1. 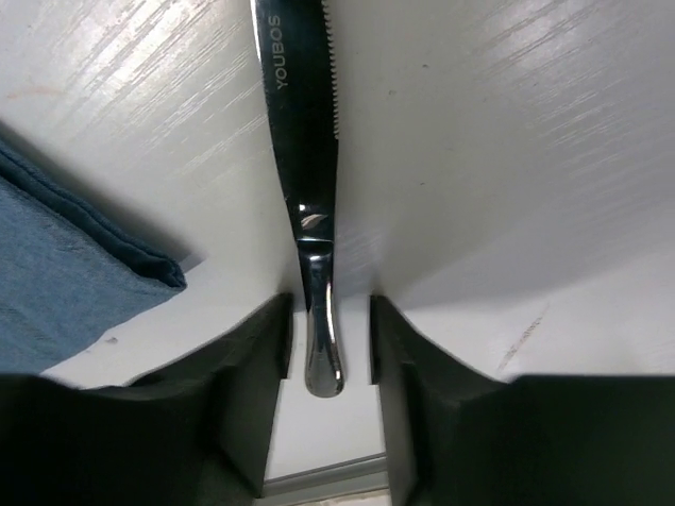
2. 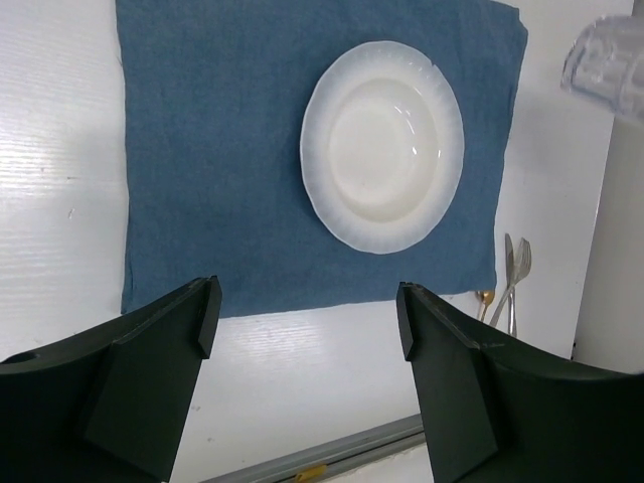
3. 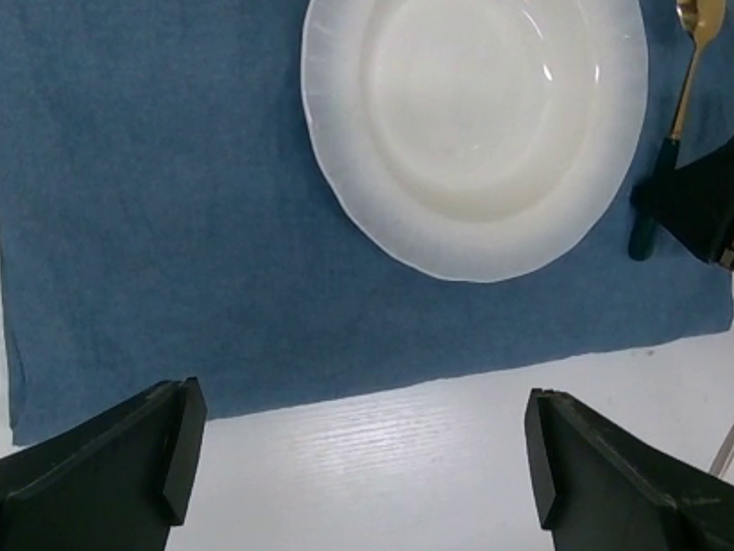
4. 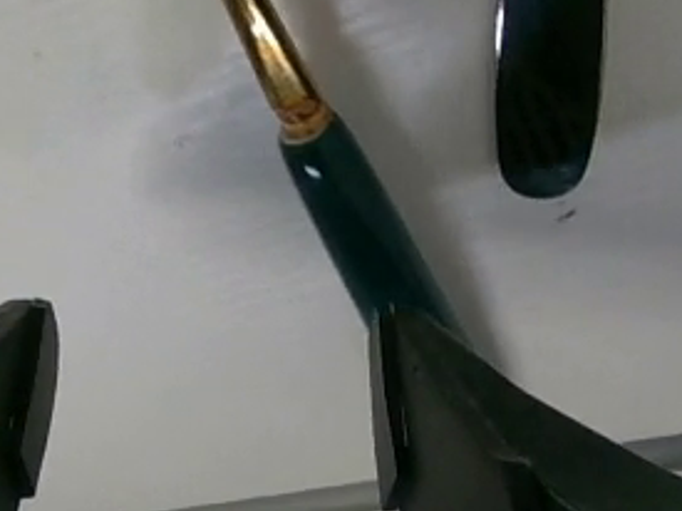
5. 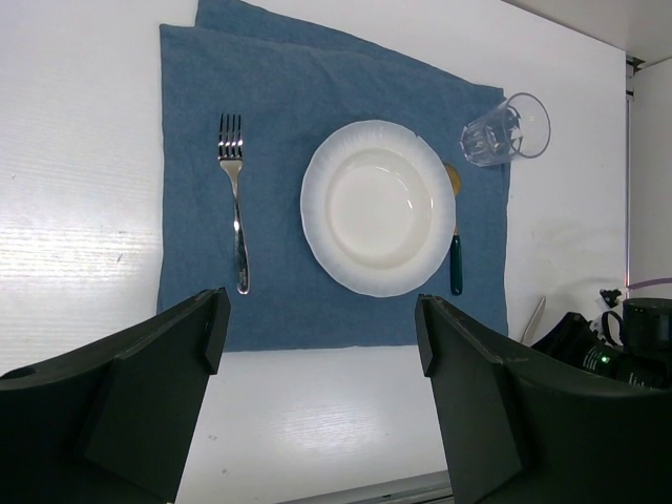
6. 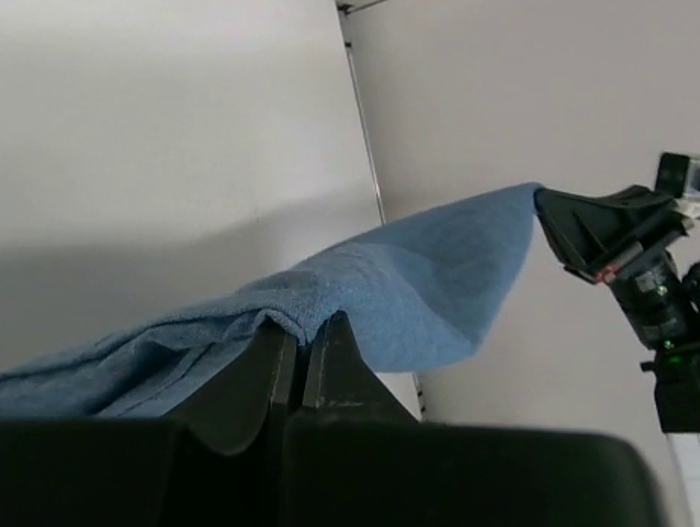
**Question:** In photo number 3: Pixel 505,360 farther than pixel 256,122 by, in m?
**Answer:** 0.08

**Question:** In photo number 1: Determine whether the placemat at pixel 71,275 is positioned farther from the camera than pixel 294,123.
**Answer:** Yes.

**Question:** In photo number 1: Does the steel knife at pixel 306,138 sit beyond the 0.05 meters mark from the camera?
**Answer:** Yes.

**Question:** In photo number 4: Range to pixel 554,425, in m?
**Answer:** 0.10

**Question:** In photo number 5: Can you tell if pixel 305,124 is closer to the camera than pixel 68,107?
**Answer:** No.

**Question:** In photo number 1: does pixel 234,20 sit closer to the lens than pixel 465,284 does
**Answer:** Yes.

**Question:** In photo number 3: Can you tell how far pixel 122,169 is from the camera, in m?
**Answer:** 0.33

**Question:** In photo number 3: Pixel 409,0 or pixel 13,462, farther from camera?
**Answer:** pixel 409,0

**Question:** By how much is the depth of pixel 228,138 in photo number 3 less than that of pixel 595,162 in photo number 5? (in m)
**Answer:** 0.36

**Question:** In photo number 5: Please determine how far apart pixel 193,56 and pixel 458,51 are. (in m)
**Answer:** 0.37

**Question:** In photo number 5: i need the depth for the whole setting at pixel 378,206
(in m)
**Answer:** 0.52

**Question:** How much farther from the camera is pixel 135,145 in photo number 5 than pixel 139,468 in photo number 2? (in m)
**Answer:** 0.32

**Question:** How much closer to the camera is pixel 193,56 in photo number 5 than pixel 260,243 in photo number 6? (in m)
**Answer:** 0.27

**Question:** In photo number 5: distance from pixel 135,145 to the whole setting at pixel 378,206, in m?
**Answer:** 0.28

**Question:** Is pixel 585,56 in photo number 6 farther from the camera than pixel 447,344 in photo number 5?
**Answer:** Yes.

